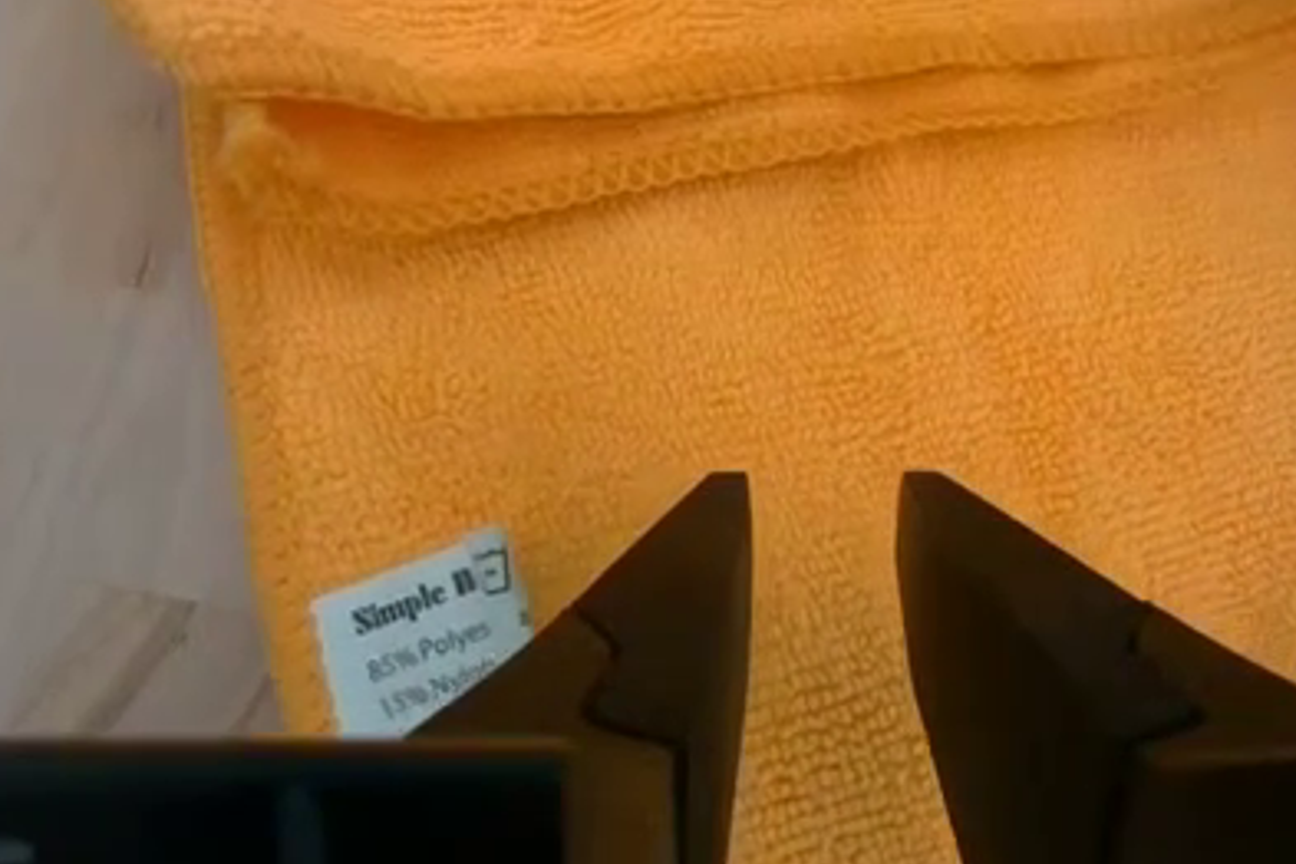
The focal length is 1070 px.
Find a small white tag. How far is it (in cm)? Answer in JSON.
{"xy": [420, 624], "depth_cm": 11.7}
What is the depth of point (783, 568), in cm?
12.5
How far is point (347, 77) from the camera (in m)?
0.116
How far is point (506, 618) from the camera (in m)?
0.119
